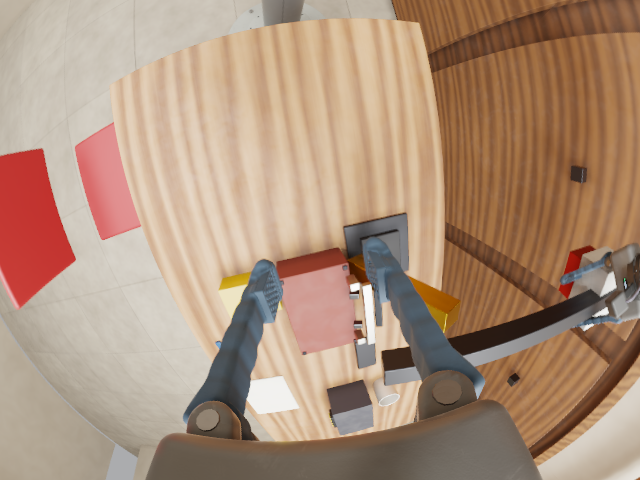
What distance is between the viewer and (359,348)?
644 mm

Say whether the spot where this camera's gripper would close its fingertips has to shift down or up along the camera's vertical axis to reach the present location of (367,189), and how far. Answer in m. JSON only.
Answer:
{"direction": "up", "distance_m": 0.127}

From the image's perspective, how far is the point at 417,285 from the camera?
14.54 inches

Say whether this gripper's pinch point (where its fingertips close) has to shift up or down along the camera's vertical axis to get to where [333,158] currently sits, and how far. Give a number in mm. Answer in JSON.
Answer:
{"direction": "up", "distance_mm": 181}

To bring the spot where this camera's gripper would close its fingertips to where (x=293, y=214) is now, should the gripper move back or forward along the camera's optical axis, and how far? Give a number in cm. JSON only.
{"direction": "forward", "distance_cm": 31.7}

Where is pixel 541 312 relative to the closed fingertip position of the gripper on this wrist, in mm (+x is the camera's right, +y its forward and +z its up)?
(313, 61, -81)

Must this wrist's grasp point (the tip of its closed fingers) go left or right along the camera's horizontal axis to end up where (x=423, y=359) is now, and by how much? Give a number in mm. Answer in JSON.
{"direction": "right", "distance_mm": 37}

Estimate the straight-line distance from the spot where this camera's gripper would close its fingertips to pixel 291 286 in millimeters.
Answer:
298

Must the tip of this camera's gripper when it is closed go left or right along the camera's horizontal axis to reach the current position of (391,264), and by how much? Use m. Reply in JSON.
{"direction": "right", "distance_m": 0.040}

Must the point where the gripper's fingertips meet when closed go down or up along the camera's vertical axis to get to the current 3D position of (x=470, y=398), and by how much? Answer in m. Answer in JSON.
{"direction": "down", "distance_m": 0.024}

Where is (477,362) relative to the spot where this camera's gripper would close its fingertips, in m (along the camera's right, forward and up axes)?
(0.196, 0.060, -0.132)

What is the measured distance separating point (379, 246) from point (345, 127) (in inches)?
14.35

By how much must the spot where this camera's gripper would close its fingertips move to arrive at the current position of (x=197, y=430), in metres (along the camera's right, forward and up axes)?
(-0.041, -0.120, -0.041)

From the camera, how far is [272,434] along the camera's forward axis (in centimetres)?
82.0

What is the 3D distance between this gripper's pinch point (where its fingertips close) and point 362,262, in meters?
0.308

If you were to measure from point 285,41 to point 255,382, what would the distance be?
88.4 centimetres

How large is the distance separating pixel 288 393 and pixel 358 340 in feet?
1.306

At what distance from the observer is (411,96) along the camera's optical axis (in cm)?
43.6

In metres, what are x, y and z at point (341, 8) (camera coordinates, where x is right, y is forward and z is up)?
(0.116, 0.900, 1.248)

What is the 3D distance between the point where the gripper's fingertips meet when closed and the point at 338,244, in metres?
0.360
